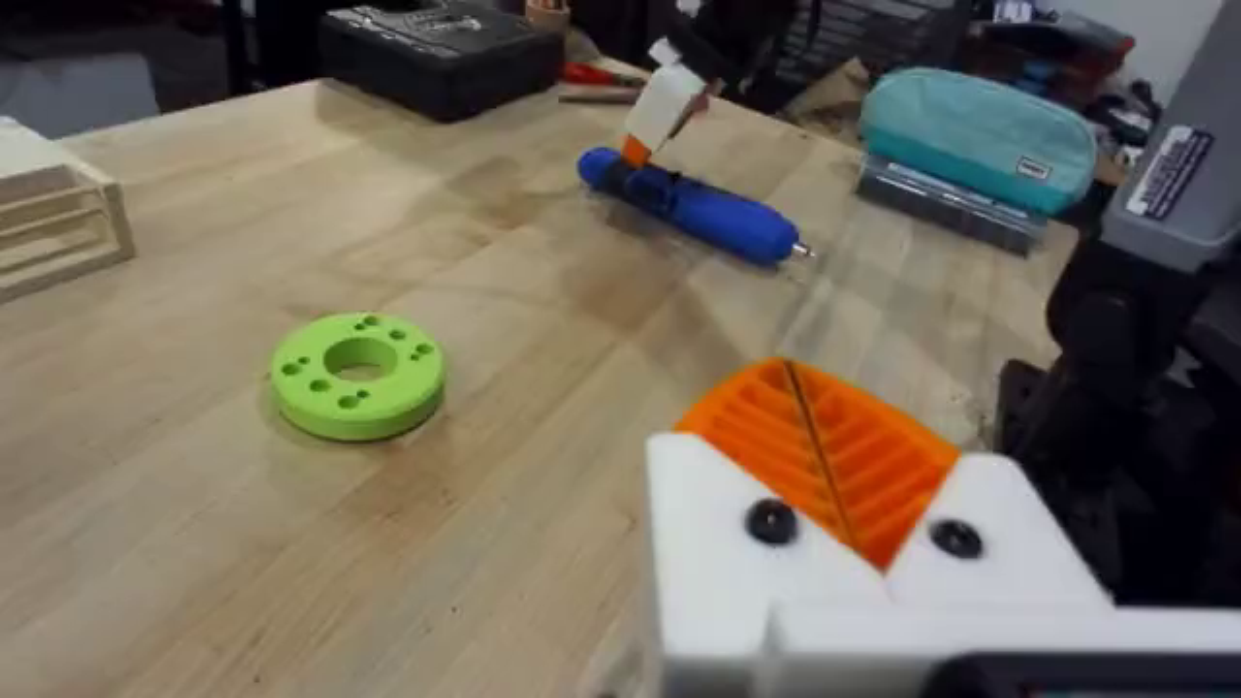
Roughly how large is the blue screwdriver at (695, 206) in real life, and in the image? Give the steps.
Physical size ≈ 22.0 cm
Edge pixels: (581, 156), (807, 255)
Size in the image = √((807 − 581)² + (255 − 156)²) = 247 px
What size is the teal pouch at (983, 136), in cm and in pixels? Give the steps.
Physical size ≈ 23.9 cm
Edge pixels: (871, 95), (1093, 176)
Size in the image = √((1093 − 871)² + (176 − 95)²) = 236 px
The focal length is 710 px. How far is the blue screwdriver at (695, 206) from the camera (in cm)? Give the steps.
Distance = focal length × physical size / size in the image = 710 × 22.0 / 247 = 63.2 cm
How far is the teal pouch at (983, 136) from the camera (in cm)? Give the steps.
Distance = focal length × physical size / size in the image = 710 × 23.9 / 236 = 71.9 cm
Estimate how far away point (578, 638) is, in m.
0.30
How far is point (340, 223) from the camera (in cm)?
52.3
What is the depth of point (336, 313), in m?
0.44
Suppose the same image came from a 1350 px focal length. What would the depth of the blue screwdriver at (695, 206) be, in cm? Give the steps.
Distance = focal length × physical size / size in the image = 1350 × 22.0 / 247 = 120.2 cm
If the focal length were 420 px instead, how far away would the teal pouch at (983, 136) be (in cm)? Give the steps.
Distance = focal length × physical size / size in the image = 420 × 23.9 / 236 = 42.5 cm
